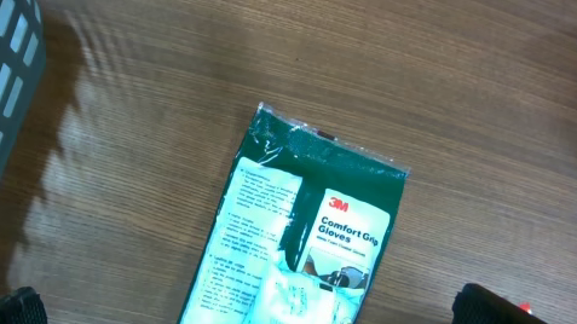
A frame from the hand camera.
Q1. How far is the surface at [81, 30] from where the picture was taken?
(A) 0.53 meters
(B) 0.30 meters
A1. (B) 0.30 meters

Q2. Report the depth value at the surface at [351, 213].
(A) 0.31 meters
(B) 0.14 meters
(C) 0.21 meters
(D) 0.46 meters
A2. (A) 0.31 meters

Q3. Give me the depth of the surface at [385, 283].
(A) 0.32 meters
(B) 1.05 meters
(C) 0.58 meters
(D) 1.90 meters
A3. (A) 0.32 meters

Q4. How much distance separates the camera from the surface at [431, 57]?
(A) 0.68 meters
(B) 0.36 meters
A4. (B) 0.36 meters

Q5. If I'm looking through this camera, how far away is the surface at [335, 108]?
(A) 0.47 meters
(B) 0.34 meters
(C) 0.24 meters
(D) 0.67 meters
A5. (B) 0.34 meters

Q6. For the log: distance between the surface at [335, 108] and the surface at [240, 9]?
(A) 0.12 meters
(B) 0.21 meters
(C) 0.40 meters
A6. (A) 0.12 meters

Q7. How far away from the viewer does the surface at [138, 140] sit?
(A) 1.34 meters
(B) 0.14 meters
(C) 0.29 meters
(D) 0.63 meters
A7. (C) 0.29 meters

